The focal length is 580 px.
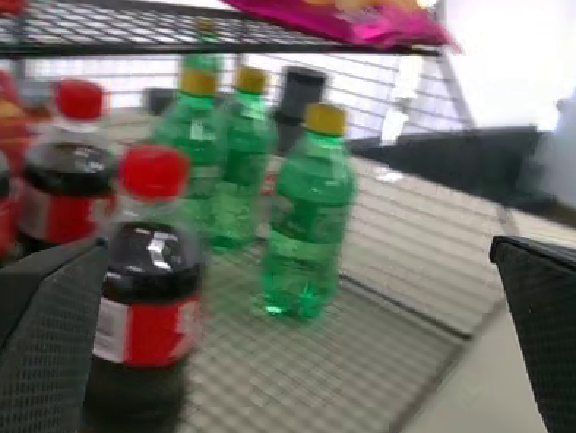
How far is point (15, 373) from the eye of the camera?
6.3 cm

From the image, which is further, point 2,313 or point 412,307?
point 412,307

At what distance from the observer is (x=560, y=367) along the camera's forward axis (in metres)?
0.09

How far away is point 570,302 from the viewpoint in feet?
0.27

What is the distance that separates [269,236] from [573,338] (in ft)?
1.12

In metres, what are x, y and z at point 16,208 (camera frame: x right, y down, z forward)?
(-0.162, -0.004, 0.331)

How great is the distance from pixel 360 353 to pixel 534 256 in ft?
1.10

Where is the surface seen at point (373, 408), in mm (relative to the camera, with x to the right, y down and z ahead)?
(52, 119, 361)

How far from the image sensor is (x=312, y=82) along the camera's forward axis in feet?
2.58

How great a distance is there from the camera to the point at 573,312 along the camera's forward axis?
3.23 inches

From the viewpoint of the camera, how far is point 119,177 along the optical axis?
25.3 cm

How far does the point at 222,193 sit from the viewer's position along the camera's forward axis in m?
0.49

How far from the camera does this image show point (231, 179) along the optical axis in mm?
481

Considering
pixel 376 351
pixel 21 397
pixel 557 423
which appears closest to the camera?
pixel 21 397

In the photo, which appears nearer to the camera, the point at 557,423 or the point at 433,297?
the point at 557,423

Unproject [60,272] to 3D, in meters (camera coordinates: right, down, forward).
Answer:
(-0.032, 0.008, 0.078)

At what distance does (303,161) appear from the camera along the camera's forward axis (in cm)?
39.9

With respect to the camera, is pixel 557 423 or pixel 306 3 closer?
pixel 557 423

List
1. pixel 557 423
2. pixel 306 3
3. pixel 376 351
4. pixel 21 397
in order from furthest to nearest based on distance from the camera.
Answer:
pixel 376 351 > pixel 306 3 > pixel 557 423 > pixel 21 397

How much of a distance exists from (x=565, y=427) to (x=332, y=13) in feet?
0.89

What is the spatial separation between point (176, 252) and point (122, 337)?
0.05m

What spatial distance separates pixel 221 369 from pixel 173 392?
0.238 feet

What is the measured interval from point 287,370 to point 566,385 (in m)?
0.31
